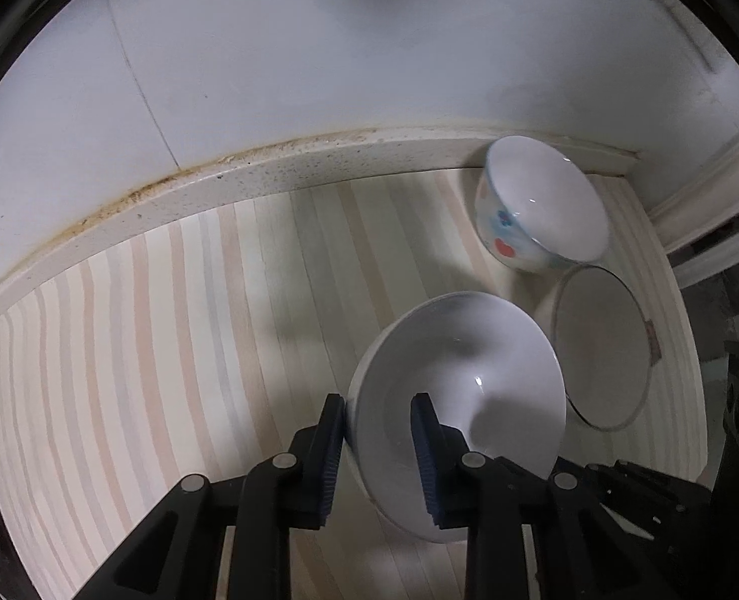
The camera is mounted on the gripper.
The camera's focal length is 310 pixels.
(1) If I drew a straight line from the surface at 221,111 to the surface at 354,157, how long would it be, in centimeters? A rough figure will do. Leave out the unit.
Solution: 12
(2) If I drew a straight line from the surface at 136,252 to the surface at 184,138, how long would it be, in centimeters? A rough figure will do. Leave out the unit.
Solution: 11
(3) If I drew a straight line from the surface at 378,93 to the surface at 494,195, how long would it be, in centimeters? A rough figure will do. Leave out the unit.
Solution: 13
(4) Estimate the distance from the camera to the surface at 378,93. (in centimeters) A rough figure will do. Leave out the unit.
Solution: 21
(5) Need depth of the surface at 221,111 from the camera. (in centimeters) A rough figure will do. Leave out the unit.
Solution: 18
